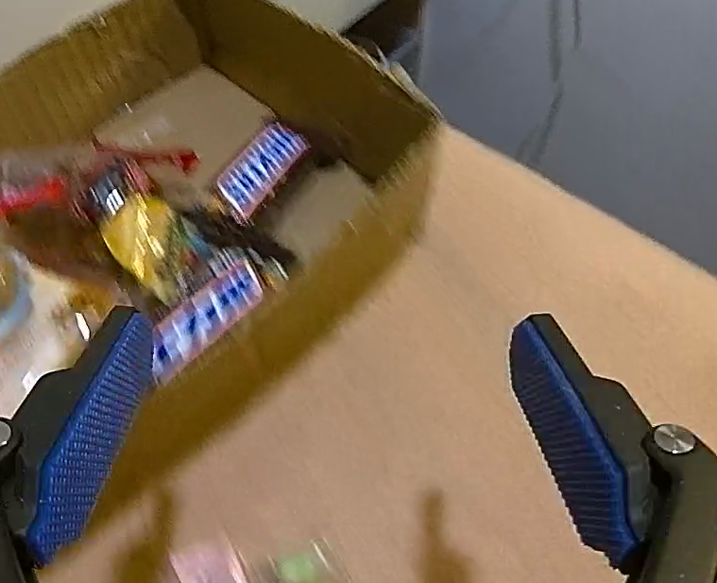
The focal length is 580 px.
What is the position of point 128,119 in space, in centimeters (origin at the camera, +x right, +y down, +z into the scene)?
(-11.8, -8.5, 27.4)

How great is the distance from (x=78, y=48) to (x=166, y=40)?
0.161 ft

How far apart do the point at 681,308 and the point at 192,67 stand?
10.80 inches

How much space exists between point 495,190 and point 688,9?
0.416 metres

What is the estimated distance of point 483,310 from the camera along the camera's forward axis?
232 millimetres

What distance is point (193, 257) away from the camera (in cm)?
21.9

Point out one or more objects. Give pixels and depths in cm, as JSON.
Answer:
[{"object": "box", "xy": [302, 43], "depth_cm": 23.7}]

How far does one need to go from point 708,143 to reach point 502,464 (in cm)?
55.3

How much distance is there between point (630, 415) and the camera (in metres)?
0.086

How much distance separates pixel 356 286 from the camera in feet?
0.726

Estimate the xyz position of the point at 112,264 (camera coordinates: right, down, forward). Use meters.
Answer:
(-0.090, -0.008, 0.203)

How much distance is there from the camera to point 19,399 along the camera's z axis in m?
0.167

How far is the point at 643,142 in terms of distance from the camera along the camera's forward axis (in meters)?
0.628

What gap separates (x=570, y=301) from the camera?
23.3 cm

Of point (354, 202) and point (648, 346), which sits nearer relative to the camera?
point (648, 346)

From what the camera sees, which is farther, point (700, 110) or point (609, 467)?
point (700, 110)

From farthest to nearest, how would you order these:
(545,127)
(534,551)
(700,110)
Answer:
(545,127) > (700,110) > (534,551)

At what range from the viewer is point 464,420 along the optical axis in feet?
0.688
